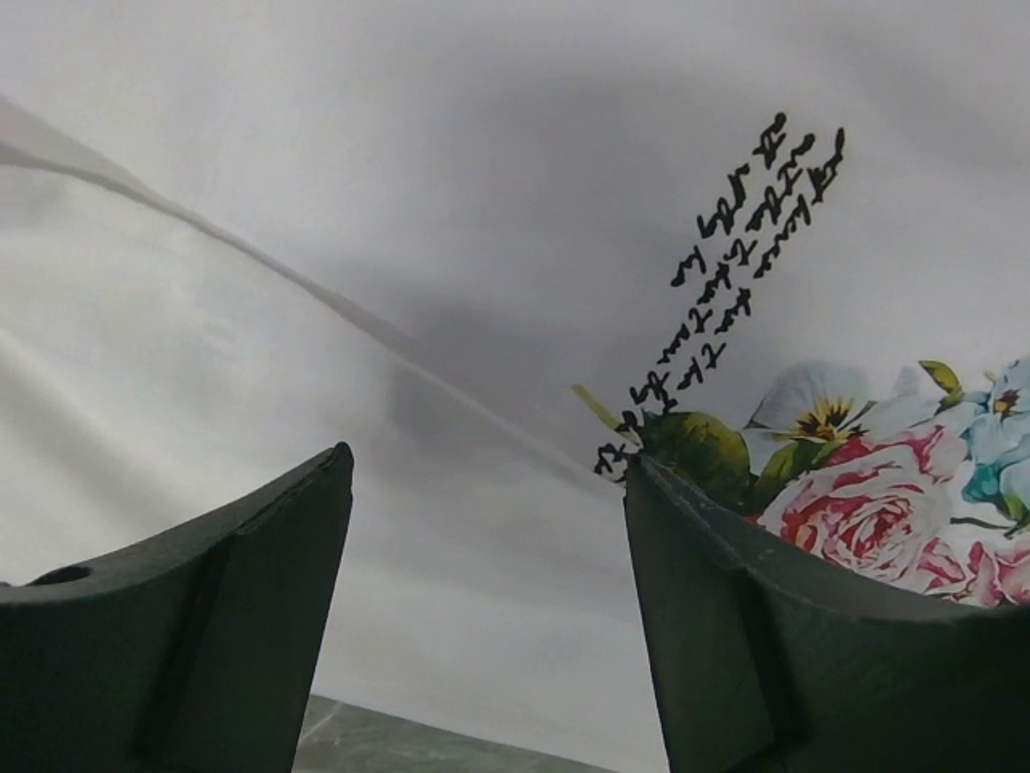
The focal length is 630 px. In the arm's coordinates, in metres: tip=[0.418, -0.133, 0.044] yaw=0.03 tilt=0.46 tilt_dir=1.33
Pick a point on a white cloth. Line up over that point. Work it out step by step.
White cloth: pixel (485, 176)
Spot straight below the gripper: (478, 407)
Gap right in the image ≈ 0.002 m
Gap up in the image ≈ 0.062 m
Image right, in the arm's axes = (cos(yaw), sin(yaw)) = (cos(0.03), sin(0.03)) = (1.000, 0.030)
Image up, in the arm's axes = (-sin(yaw), cos(yaw)) = (-0.030, 1.000)
Move = gap right × image right + gap up × image up = 0.002 × (1.000, 0.030) + 0.062 × (-0.030, 1.000) = (0.000, 0.062) m
Target = tip + move = (0.418, -0.133) + (0.000, 0.062) = (0.418, -0.071) m
Length of the move = √(0.000² + 0.062²) = 0.062 m
Lined up before moving (within 0.02 m)? 0.062 ≥ 0.02, so no
